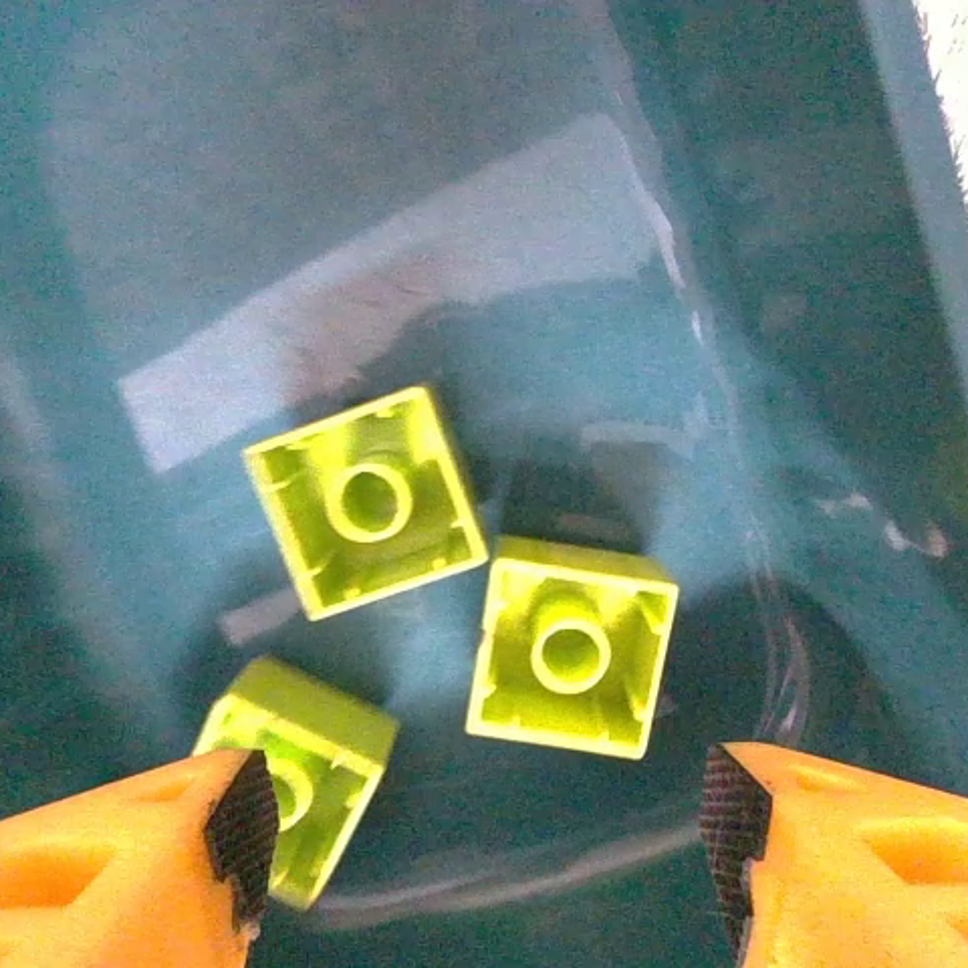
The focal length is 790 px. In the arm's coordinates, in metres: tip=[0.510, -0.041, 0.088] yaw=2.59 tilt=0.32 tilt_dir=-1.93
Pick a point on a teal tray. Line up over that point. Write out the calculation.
Teal tray: pixel (958, 364)
Where the gripper would land: (502, 649)
Offset right in the image ~ 0.051 m
Offset up in the image ~ 0.049 m
Image right, in the arm's axes = (cos(yaw), sin(yaw)) = (cos(2.59), sin(2.59)) = (-0.852, 0.524)
Image up, in the arm's axes = (-sin(yaw), cos(yaw)) = (-0.524, -0.852)
Move = offset right * image right + offset up * image up = 0.051 * (-0.852, 0.524) + 0.049 * (-0.524, -0.852) = (-0.069, -0.015) m
Target = tip + move = (0.510, -0.041) + (-0.069, -0.015) = (0.441, -0.056) m
Distance to move = sqrt((-0.069)**2 + (-0.015)**2) = 0.071 m
Lined up before moving (within 0.02 m)? 0.071 >= 0.02, so no
